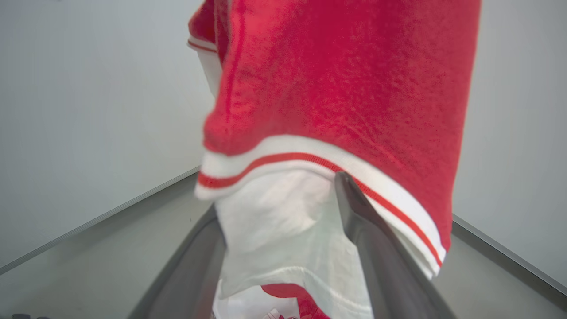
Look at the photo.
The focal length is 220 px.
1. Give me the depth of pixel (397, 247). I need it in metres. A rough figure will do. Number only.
0.07
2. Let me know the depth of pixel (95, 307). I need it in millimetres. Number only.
414
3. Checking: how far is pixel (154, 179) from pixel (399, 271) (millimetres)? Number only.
585
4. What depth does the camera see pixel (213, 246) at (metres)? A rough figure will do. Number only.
0.07
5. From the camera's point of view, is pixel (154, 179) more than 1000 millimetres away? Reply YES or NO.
NO
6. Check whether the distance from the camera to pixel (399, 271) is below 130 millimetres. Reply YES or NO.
YES
